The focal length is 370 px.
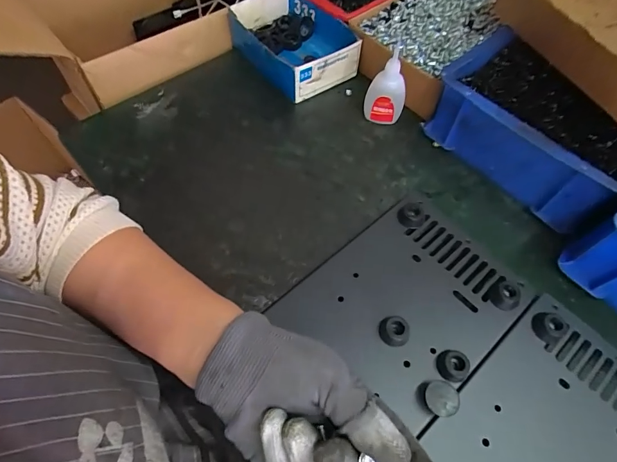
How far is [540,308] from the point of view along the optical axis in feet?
1.07

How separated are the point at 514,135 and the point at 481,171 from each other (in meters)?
0.07

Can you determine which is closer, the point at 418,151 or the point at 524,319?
the point at 524,319

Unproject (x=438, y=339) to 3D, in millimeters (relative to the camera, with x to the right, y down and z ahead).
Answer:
(110, 92, 314)

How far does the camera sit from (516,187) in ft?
1.31

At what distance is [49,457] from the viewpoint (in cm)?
18.5

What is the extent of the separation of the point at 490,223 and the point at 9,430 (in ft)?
1.34

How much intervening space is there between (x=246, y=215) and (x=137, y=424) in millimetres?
212

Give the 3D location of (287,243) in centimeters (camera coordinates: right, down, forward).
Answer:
(-2.1, 1.3, 37.4)

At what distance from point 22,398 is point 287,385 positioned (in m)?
0.13

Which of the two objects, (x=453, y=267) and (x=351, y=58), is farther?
(x=351, y=58)

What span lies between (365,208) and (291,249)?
0.299ft

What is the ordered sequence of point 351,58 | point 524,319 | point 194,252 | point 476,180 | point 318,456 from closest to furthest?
1. point 318,456
2. point 524,319
3. point 194,252
4. point 476,180
5. point 351,58

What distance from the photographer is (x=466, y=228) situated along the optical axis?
38.3 centimetres

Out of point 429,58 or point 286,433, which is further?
point 429,58

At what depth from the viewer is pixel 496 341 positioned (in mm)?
315

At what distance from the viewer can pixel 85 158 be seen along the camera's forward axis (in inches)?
16.26

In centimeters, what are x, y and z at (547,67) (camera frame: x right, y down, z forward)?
(26.8, -18.3, 41.6)

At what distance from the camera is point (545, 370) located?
0.30 m

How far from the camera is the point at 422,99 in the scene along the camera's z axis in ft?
1.45

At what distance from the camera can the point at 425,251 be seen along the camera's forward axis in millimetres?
355

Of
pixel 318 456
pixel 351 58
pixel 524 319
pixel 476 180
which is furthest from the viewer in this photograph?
pixel 351 58

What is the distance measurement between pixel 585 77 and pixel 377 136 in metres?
0.21
